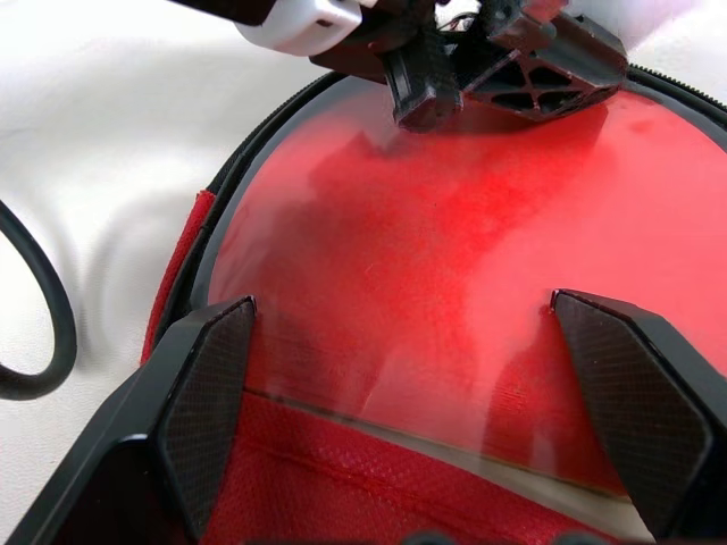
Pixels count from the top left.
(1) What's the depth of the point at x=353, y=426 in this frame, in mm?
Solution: Roughly 91 mm from the viewpoint.
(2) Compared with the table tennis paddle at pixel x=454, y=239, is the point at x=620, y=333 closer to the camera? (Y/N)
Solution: Y
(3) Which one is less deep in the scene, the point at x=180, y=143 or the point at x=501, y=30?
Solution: The point at x=501, y=30 sits closer.
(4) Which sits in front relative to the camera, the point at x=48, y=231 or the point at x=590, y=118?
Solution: It's the point at x=590, y=118.
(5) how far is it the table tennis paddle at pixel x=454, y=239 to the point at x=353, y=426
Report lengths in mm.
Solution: Straight line: 52 mm.
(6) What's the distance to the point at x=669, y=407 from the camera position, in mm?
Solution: I'd estimate 64 mm.
